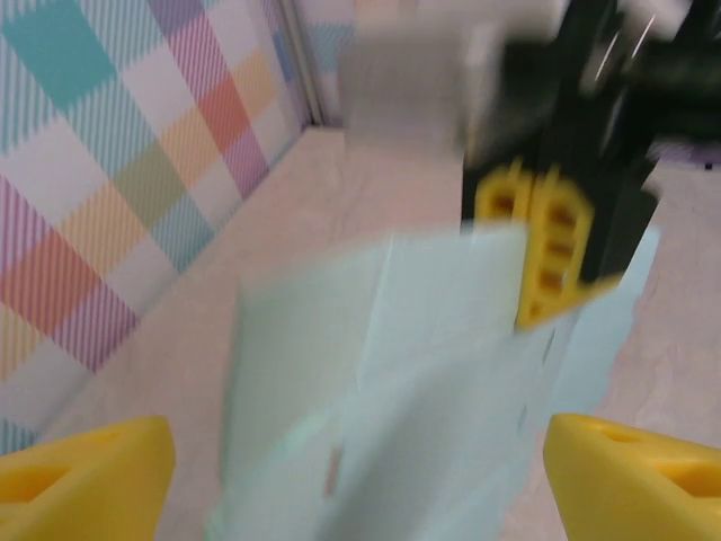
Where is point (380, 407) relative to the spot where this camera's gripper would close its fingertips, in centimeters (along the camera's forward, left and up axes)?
(2.9, -0.6, -0.2)

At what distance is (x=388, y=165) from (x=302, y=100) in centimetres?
25.7

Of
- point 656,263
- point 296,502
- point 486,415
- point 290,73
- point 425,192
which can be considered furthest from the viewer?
point 290,73

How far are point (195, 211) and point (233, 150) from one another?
125mm

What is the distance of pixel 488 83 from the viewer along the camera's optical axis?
8.4cm

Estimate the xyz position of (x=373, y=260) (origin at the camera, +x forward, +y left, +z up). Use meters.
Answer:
(0.097, -0.004, 0.002)

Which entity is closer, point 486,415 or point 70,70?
point 486,415

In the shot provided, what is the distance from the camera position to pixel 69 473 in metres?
0.067

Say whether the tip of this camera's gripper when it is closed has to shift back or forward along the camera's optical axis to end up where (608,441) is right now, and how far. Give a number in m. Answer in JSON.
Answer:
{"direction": "back", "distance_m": 0.018}

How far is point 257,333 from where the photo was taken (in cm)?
8.1

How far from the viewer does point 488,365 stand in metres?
0.168

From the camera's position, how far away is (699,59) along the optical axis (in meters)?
0.109

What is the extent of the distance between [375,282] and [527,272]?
3.19 inches

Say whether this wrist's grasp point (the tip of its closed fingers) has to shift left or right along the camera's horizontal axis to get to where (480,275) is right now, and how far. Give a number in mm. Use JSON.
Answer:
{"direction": "right", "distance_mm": 38}

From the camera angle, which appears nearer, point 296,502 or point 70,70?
point 296,502

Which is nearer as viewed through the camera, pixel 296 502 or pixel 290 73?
pixel 296 502

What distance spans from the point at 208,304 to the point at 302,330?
1.772 ft

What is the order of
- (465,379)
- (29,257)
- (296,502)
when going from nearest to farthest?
(296,502)
(465,379)
(29,257)

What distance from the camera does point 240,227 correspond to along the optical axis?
27.17 inches

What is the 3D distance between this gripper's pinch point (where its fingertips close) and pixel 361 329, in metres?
0.024

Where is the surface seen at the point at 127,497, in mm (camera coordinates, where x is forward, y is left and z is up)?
(77, 40, -40)

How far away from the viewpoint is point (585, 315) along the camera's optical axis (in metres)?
0.232

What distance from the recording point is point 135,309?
0.602 m

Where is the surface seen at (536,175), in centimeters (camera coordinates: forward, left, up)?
(14.3, -5.9, 3.1)

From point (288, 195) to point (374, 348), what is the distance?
2.095 ft

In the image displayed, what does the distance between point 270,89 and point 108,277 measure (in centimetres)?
42.3

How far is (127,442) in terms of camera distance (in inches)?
3.06
